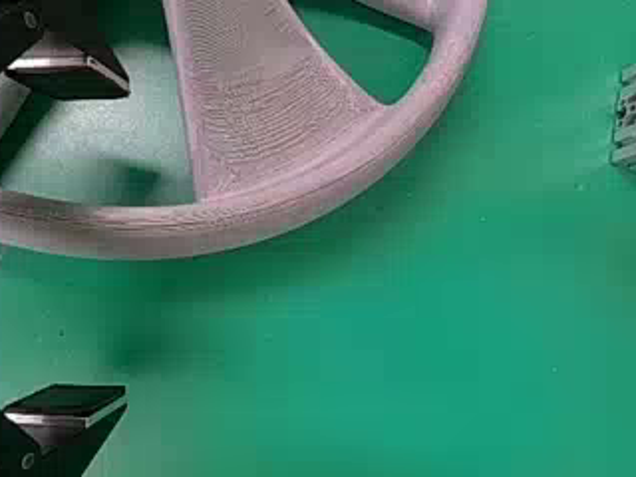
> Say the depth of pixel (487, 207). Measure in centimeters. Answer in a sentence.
Along the camera's viewing axis, pixel (487, 207) is 22.3 cm out.
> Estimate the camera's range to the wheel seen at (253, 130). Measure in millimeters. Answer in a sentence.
From where the picture was taken, the wheel seen at (253, 130) is about 183 mm away.
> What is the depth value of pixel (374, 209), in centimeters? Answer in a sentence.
The camera sees pixel (374, 209) at a depth of 21.0 cm.
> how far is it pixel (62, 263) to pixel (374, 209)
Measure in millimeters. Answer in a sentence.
Pixel (62, 263) and pixel (374, 209) are 139 mm apart.
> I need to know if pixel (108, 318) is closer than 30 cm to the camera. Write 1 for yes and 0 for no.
1
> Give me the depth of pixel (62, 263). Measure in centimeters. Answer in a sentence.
Looking through the camera, pixel (62, 263) is about 18.0 cm away.
